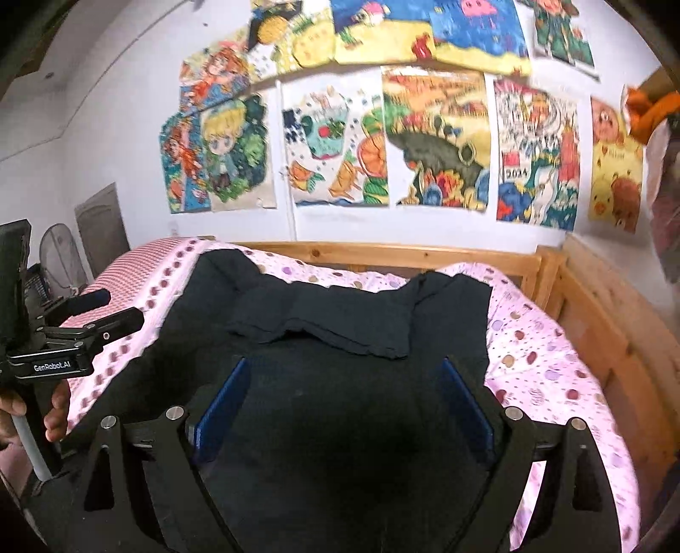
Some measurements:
**Please compare the surface at <216, 274> and the surface at <403, 128> and say which is nearer to the camera.**
The surface at <216, 274>.

**What's the distance to the surface at <466, 429> from the camera position? A rough figure will do. Spell it out.**
Eight centimetres.

**the depth at the surface at <507, 320>? A rough figure will do. Spell it out.**
Thirty-three centimetres.

**Which one is more in the foreground, the surface at <320, 477> or the surface at <342, 419>?**
The surface at <320, 477>.

**If I'm looking through this camera, how far away is the surface at <550, 253>? A rough figure will do. Spell it out.**
Forty-nine centimetres.

**How distant is the surface at <216, 274> from the surface at <403, 128>? A rough figure will do. Spell it out.**
Fifty-two centimetres.

